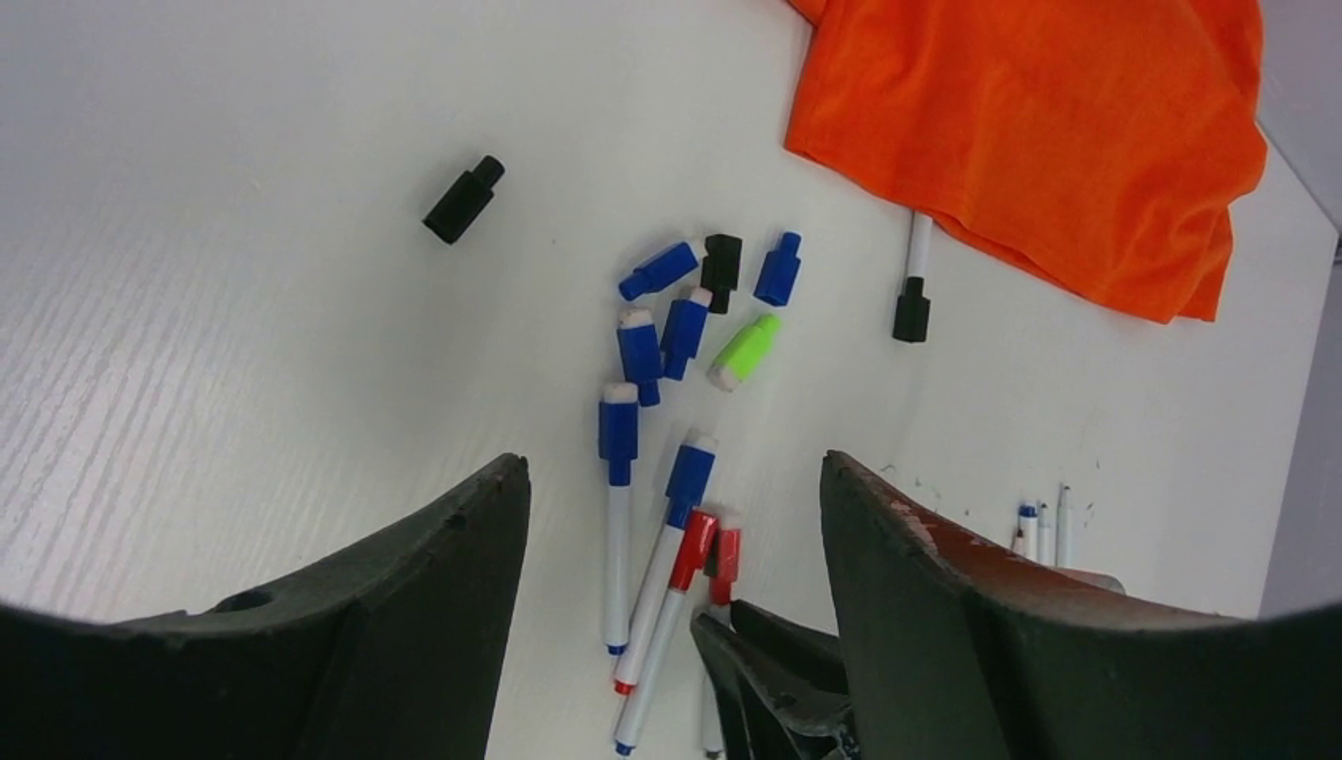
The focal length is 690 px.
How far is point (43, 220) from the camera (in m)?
0.19
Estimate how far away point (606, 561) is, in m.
0.28
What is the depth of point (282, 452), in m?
0.22
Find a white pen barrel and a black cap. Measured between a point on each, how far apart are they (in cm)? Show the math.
White pen barrel: at (617, 497), depth ≈ 28.1 cm
Black cap: at (910, 307), depth ≈ 35.4 cm
Difference across the image ≈ 16.9 cm
Depth difference = 35.4 - 28.1 = 7.3 cm
Distance = √(difference across the image² + depth difference²) = √(16.9² + 7.3²) = 18.4 cm
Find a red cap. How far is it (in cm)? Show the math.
Pixel: (701, 529)
Edges: (681, 591), (706, 513)
Apparent span = √((706 - 681)² + (591 - 513)²) = 82 px
Real span ≈ 3.6 cm
Depth = focal length · real span / apparent span = 690 · 3.6 / 82 = 30.3 cm
